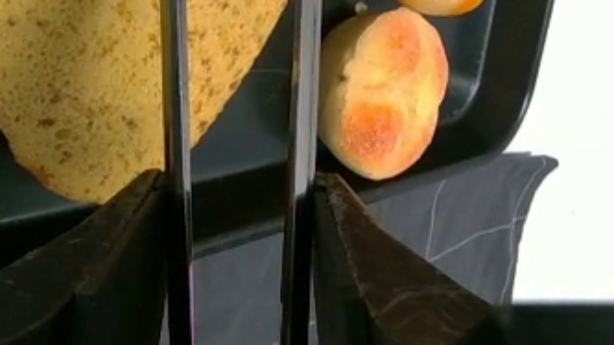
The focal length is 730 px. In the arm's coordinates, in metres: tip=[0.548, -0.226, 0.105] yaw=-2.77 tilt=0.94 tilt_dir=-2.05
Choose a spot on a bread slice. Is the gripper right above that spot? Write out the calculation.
Bread slice: at (52, 24)
Where the gripper would land: (88, 122)
Error right in the image ≈ -0.008 m
Error up in the image ≈ 0.028 m
Image right, in the arm's axes = (cos(yaw), sin(yaw)) = (cos(-2.77), sin(-2.77)) = (-0.932, -0.363)
Image up, in the arm's axes = (-sin(yaw), cos(yaw)) = (0.363, -0.932)
Move = error right × image right + error up × image up = -0.008 × (-0.932, -0.363) + 0.028 × (0.363, -0.932) = (0.018, -0.023) m
New position = tip + move = (0.548, -0.226) + (0.018, -0.023) = (0.566, -0.249) m
Distance to move = √(0.018² + (-0.023)²) = 0.029 m
Lined up (within 0.02 m)? 0.029 ≥ 0.02, so no
